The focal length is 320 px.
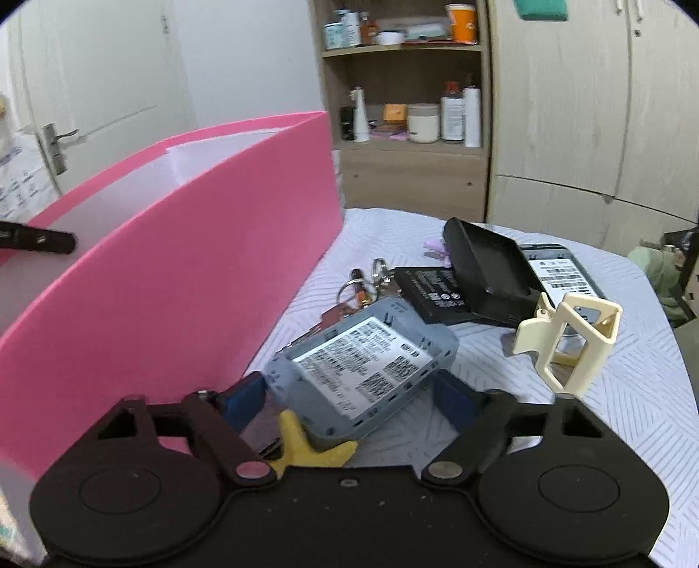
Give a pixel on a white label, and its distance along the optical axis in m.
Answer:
[362, 354], 0.170 m

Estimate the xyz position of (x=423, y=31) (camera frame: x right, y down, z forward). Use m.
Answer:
(0.223, -0.797, 0.692)

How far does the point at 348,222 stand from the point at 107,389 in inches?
9.93

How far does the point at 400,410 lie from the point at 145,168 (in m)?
0.337

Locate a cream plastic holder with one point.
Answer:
[568,336]

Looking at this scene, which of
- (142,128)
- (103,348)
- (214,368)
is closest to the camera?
(103,348)

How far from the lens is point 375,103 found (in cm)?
104.5

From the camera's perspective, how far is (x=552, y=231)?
0.820 m

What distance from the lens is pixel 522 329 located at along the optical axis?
147 mm

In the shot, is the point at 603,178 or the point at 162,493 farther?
the point at 603,178

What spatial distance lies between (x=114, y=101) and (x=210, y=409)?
1503 millimetres

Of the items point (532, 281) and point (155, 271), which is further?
point (532, 281)

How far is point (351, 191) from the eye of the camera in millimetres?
1034

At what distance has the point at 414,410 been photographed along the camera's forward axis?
154 mm

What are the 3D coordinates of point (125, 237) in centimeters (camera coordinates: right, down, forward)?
(-7.9, -2.3, 9.5)

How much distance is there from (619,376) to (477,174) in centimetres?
82.7

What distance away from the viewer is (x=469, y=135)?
82.6 cm

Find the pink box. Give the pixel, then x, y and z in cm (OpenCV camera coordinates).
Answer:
(174, 261), at (-7.1, -1.7, 12.1)

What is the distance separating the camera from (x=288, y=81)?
113.8 cm

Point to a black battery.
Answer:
(437, 292)

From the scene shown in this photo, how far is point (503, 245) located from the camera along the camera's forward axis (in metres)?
0.224

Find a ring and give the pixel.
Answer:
(367, 284)

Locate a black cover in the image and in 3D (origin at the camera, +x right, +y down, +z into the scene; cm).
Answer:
[485, 266], at (8.6, -2.3, 19.0)
